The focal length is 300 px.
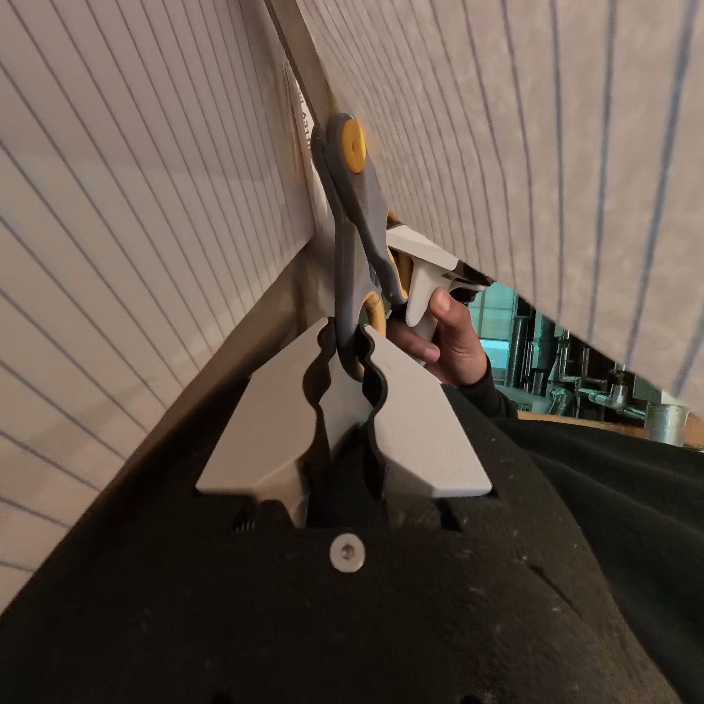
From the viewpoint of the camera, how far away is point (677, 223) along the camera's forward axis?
38mm

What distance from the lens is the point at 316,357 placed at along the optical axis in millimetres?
105

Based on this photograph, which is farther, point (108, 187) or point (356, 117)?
point (356, 117)

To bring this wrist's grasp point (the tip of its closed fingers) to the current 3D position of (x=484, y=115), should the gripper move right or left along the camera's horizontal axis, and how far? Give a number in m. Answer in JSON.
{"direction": "right", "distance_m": 0.023}

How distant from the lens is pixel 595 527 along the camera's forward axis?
0.537 feet

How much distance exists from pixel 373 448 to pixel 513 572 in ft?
0.114

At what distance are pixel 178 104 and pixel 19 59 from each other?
3.0cm

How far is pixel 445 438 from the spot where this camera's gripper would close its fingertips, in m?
0.088

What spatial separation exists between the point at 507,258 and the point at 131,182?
0.085 metres

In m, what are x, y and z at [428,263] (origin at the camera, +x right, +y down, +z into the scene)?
(0.049, -0.056, 0.188)

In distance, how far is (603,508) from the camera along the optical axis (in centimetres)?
17.0

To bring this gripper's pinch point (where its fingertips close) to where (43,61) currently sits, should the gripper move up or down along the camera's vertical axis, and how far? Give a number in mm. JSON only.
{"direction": "up", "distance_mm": 27}

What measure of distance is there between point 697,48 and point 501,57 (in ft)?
0.075

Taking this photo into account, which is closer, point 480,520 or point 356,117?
point 480,520

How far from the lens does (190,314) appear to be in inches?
2.88

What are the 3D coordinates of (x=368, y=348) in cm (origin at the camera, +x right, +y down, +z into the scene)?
(0.7, -0.2, 11.7)

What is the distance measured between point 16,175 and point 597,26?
76mm

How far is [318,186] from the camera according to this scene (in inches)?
5.78

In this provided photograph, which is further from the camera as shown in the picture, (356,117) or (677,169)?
(356,117)

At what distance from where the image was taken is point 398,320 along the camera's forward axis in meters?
0.249

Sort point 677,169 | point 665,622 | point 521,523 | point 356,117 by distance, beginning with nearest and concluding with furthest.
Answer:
point 677,169, point 521,523, point 356,117, point 665,622

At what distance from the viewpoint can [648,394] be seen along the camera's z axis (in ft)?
7.341

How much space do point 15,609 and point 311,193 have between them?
0.500ft

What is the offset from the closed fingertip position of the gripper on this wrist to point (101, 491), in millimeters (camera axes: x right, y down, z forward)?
(-49, 42, -95)

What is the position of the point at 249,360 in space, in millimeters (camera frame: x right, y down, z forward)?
(-37, 3, 107)

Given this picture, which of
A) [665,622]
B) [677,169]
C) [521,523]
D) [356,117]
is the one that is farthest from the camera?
[665,622]

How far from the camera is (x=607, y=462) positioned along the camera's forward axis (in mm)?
203
